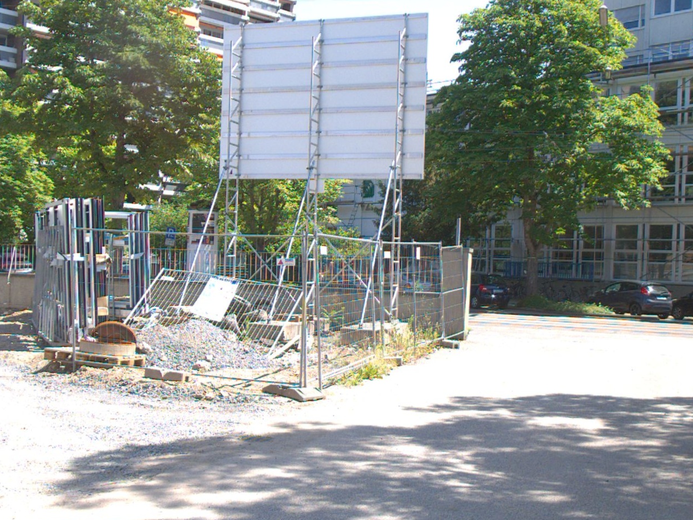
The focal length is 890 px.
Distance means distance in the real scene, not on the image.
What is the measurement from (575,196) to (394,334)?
969 inches

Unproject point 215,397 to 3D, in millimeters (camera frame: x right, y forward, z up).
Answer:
(-1590, 10673, -1577)

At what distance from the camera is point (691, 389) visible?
12.5 meters

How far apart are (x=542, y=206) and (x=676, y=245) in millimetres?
7995

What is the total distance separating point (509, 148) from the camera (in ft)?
119

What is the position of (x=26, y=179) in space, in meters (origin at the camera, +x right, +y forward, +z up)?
(-17.89, 49.00, 4.28)

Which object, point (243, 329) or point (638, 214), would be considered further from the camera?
point (638, 214)

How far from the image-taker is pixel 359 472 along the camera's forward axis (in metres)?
7.10

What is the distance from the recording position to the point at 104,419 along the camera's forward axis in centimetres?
936

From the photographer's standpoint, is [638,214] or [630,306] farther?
[638,214]

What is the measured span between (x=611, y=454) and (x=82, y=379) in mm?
6956

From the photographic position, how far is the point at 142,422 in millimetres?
9189

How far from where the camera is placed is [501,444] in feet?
27.5

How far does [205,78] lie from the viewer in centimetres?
2586

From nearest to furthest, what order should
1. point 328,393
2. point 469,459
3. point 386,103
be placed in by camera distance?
point 469,459, point 328,393, point 386,103

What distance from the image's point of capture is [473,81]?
1490 inches

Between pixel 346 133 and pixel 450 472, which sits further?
pixel 346 133

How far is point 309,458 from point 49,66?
21.4 metres

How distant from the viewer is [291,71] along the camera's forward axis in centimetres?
2078

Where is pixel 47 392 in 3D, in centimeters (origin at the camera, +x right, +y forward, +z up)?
(-368, 1079, -156)

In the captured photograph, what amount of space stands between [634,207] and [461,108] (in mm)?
8915

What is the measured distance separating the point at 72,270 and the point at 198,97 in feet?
42.6

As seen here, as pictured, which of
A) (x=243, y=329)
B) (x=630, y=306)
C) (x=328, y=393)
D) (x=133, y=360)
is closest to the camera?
(x=328, y=393)
